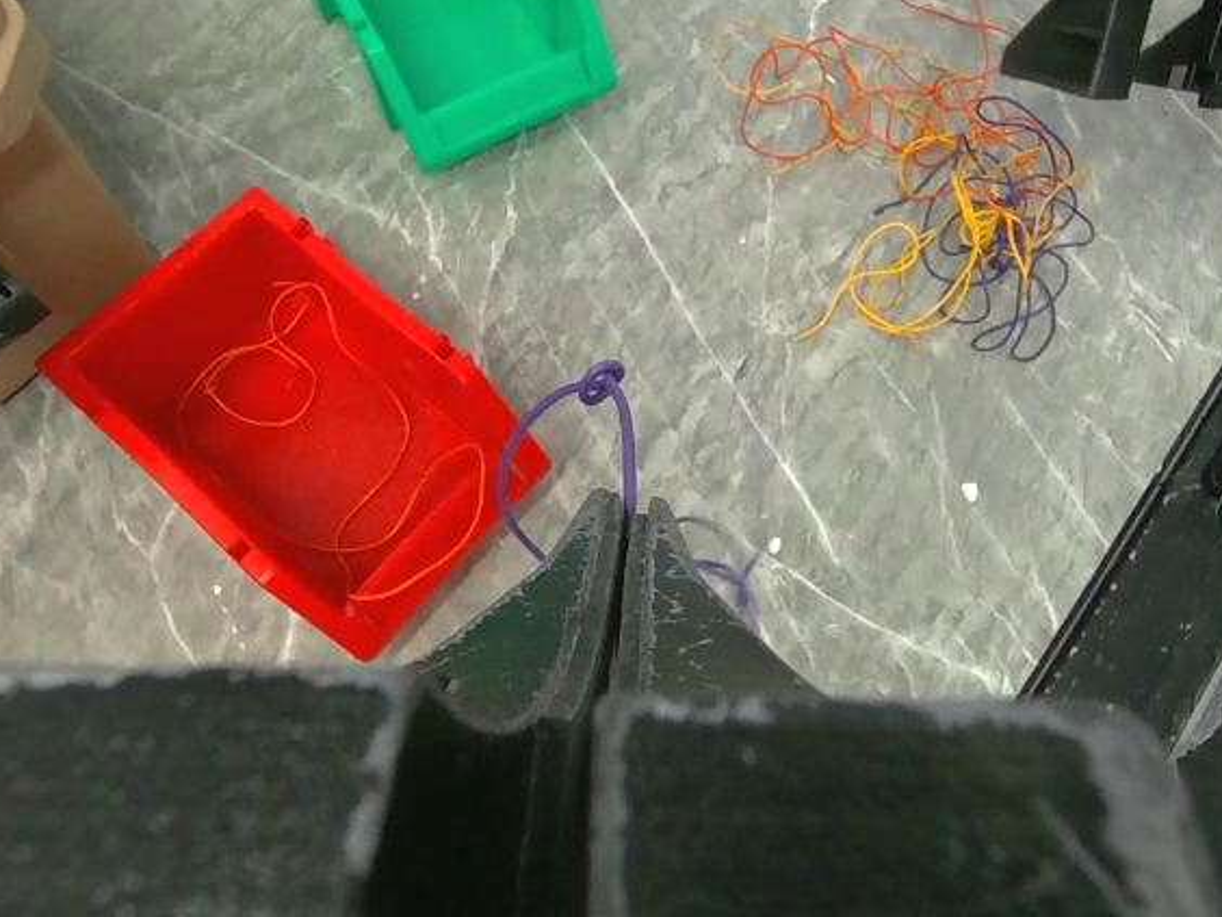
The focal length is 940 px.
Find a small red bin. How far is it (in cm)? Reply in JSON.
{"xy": [321, 449], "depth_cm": 45.6}
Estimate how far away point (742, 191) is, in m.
0.53
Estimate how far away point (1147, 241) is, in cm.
54.4
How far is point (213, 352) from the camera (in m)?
0.45
